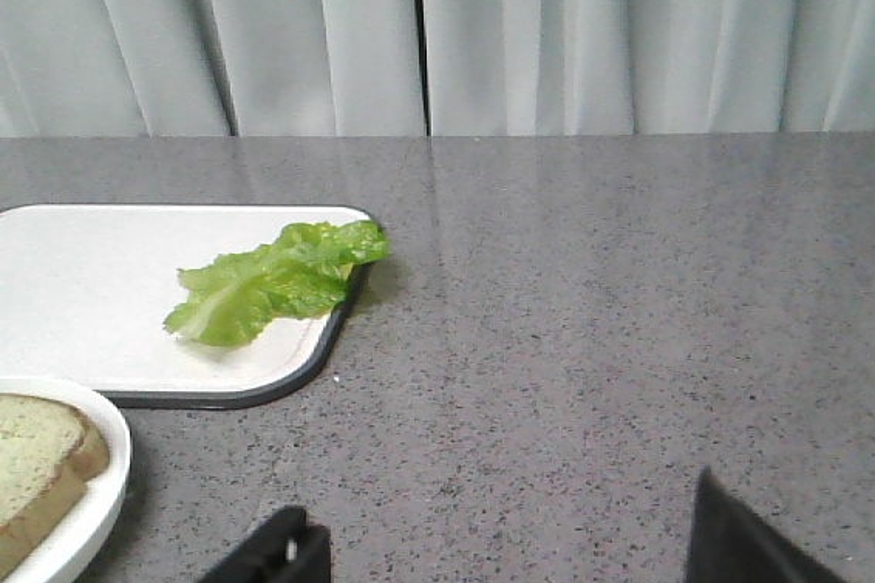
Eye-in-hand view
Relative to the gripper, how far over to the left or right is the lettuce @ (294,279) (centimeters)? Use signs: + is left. 12.9
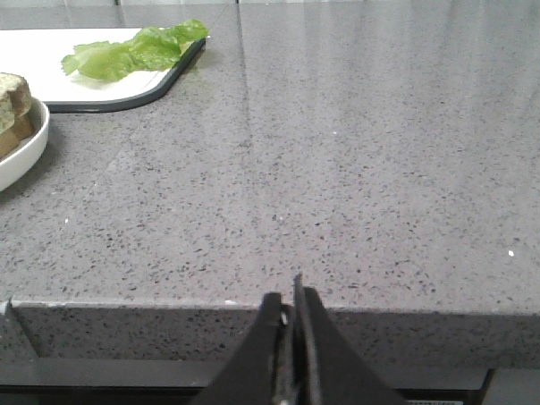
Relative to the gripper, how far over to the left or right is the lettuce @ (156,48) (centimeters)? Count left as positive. 12.9
